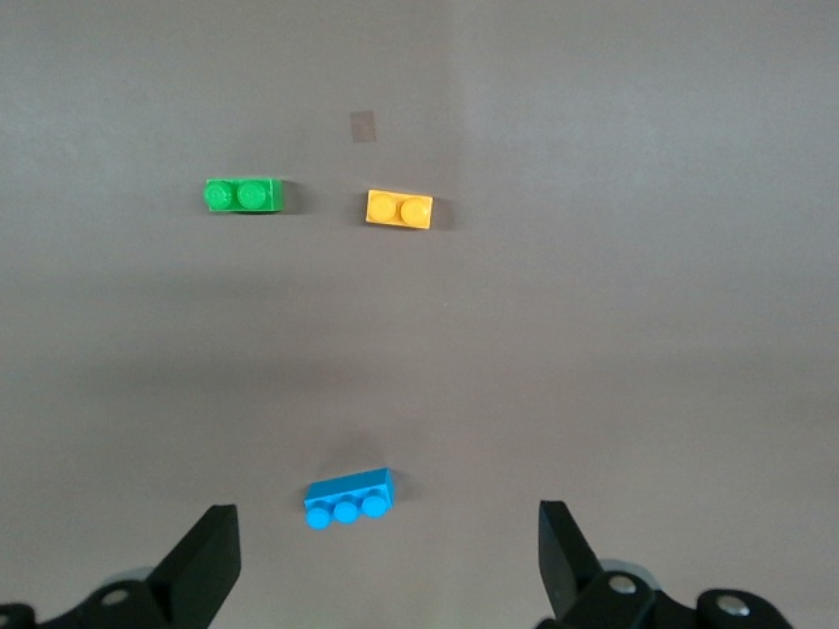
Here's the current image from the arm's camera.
- In the frame, is the green brick at (226,195) to the right or to the left of the yellow block at (388,209)?
- Left.
- Is the gripper's fingertip position past the green brick at (226,195) after moving 28 inches forward? (yes/no)
- Yes.
